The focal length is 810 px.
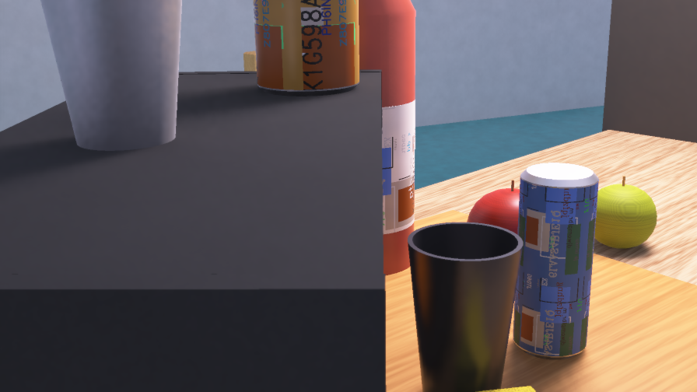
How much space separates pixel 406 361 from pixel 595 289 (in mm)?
210

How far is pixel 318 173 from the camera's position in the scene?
362 mm

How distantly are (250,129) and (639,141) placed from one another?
0.924m

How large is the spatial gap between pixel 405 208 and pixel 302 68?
224 millimetres

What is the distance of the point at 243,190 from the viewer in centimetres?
33.8

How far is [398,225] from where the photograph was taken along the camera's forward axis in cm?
73.0

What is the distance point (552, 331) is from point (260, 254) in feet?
1.174

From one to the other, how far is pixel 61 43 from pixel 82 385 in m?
0.207

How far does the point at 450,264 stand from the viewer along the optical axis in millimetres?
473

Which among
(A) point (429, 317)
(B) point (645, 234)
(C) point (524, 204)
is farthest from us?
(B) point (645, 234)

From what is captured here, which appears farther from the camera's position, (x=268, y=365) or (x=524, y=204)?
(x=524, y=204)

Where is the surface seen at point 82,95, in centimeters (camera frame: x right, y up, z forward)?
(-13.2, 5.0, 40.3)

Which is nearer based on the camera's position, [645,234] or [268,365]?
[268,365]

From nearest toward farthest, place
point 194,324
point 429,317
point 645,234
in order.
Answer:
1. point 194,324
2. point 429,317
3. point 645,234

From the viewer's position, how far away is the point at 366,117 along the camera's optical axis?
0.482 m

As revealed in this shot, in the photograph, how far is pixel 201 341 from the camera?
24.3 centimetres

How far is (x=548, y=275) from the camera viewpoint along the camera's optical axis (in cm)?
55.9

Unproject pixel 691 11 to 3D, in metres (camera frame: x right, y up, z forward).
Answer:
(0.500, 0.269, 1.178)

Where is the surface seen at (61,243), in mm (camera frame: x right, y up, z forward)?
(-99, -16, 280)

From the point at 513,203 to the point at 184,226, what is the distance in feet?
1.514

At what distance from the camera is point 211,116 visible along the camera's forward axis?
1.625 feet

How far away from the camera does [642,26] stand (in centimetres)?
123.7
